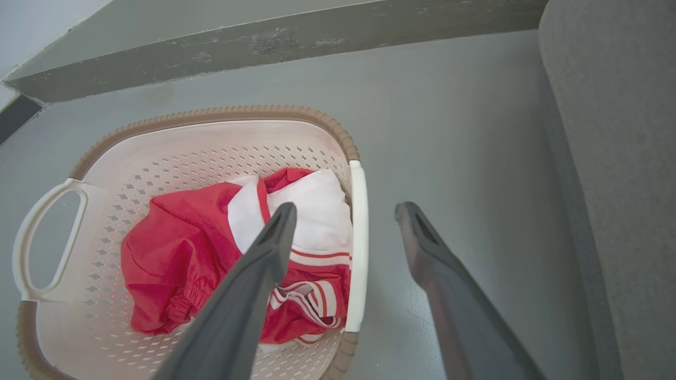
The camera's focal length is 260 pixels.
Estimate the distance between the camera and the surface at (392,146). roughly 32.8 cm
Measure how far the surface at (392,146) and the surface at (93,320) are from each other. roughly 36.8 cm
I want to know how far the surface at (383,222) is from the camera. roughly 30.0 cm
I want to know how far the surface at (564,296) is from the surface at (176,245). roughly 37.7 cm
